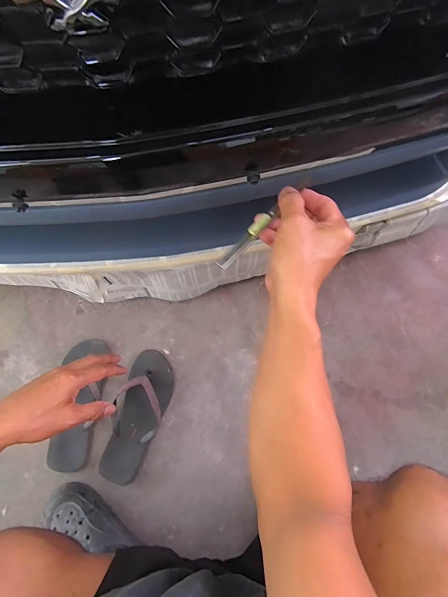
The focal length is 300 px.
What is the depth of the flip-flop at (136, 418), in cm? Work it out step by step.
Endpoints: (162, 353), (108, 481)
Real size ≈ 29.7 cm
Size in pixels = √((162 − 108)² + (481 − 353)²) = 139 px
Depth = focal length × real size / size in pixels = 300 × 29.7 / 139 = 64.1 cm
